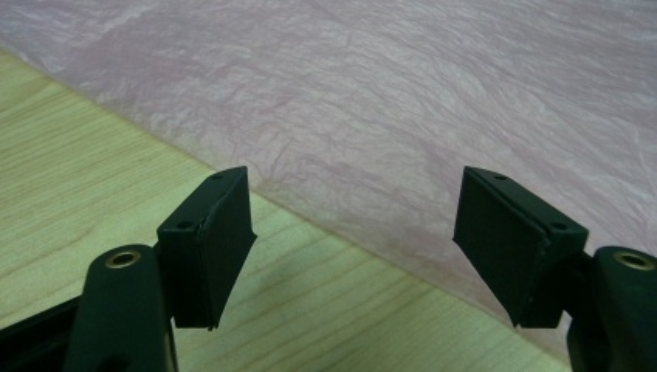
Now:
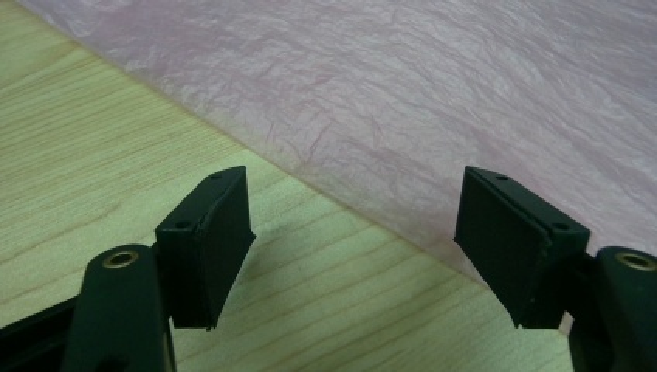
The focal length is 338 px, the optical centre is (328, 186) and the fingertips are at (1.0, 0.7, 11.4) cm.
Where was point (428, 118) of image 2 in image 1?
[380, 132]
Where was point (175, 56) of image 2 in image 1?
[145, 86]
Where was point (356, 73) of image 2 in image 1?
[314, 94]
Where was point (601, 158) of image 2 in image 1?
[538, 162]
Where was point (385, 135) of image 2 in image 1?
[340, 150]
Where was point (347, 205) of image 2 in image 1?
[305, 217]
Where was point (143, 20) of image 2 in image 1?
[114, 54]
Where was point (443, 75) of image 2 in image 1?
[395, 91]
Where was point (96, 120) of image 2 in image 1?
[70, 150]
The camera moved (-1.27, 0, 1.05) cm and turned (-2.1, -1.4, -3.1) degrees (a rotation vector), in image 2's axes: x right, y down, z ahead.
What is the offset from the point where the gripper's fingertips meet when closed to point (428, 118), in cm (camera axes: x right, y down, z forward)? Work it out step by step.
Match in image 1: (380, 132)
Lens distortion: small
With the camera's turn undone = (380, 132) rotated by (2.1, 1.4, 3.1) degrees = (392, 122)
Disparity in x = 392 - 428 = -36 px
Pixels from centre = 392 - 328 = 64 px
Depth = (focal length · move right - pixels from centre · move ahead) / disparity = (338 · (-1.27) - 64 · 1.05) / (-36) = (-429.26 - 67.2) / (-36) = -496.46 / (-36) = 13.8 cm
Right of the camera = (x - centre x) · depth / focal length = (428 - 328) · 13.8 / 338 = 4.1 cm
Down from the camera = (y - centre y) · depth / focal length = (118 - 186) · 13.8 / 338 = -2.8 cm
Offset = (right, down, depth) - fingertips = (4.1, -2.8, 13.8) - (1.0, 0.7, 11.4) = (3.1, -3.5, 2.4) cm
Between the fingers? no
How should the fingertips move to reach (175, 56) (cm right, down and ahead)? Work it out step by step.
Match in image 1: (145, 86)
Lens distortion: small
With the camera's turn undone = (145, 86) rotated by (2.1, 1.4, 3.1) degrees = (159, 64)
Disparity in x = 159 - 175 = -16 px
Pixels from centre = 159 - 328 = -169 px
Depth = (focal length · move right - pixels from centre · move ahead) / disparity = (338 · (-1.27) - (-169) · 1.05) / (-16) = (-429.26 - (-177.45)) / (-16) = -251.81 / (-16) = 15.7 cm
Right of the camera = (x - centre x) · depth / focal length = (175 - 328) · 15.7 / 338 = -7.1 cm
Down from the camera = (y - centre y) · depth / focal length = (56 - 186) · 15.7 / 338 = -6.0 cm
Offset = (right, down, depth) - fingertips = (-7.1, -6.0, 15.7) - (1.0, 0.7, 11.4) = (-8.1, -6.7, 4.3) cm
Between the fingers? no
